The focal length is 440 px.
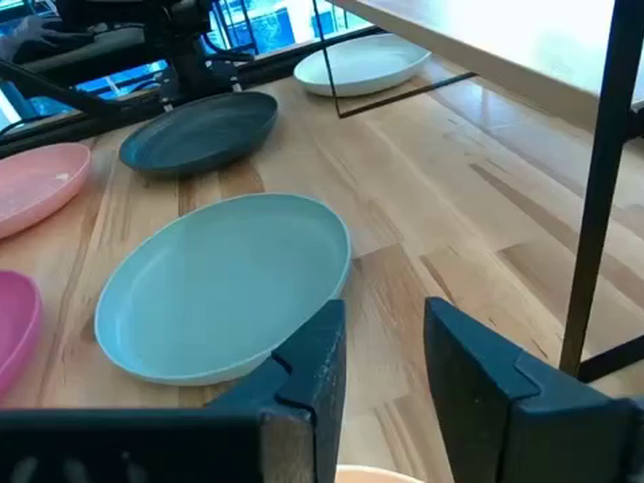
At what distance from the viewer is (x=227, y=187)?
1.500ft

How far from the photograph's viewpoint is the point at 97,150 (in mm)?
628

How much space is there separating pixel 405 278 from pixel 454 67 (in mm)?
400

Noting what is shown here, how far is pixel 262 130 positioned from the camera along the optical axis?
494 mm

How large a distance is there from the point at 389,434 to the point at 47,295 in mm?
317

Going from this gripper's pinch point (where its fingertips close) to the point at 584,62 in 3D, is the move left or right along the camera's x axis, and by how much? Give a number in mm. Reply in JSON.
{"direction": "right", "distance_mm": 81}

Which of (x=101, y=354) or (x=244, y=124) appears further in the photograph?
(x=244, y=124)

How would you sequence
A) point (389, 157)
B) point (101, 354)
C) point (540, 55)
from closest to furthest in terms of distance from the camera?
point (540, 55) → point (101, 354) → point (389, 157)

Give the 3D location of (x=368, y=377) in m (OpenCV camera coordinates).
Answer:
(0.027, 0.077, 0.245)

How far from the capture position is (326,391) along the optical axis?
67 millimetres

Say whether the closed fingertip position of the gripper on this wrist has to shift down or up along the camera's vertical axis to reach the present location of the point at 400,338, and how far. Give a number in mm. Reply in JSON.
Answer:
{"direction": "down", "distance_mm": 40}

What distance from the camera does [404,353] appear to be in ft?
0.825

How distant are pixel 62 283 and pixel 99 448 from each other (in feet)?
1.343

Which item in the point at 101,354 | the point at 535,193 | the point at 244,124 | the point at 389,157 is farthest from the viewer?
the point at 244,124

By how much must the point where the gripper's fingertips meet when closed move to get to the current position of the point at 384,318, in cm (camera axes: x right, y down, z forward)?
(2.4, 3.0, 16.6)

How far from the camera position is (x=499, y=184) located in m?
0.356

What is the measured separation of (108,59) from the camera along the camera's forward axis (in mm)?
929

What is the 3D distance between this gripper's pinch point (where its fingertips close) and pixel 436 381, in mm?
23

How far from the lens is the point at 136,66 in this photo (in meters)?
0.951

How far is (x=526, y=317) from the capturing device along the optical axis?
25.0 centimetres

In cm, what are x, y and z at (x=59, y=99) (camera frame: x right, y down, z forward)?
(-38.7, -20.9, 66.0)

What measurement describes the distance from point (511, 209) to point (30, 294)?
0.381 meters

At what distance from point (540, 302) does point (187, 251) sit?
0.274 m

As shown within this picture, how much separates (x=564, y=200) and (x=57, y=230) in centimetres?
48.6

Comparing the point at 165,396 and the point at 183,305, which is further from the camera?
the point at 183,305

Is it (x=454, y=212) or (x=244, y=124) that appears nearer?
(x=454, y=212)

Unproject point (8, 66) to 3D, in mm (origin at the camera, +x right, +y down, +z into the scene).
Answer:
(-438, -245, 627)
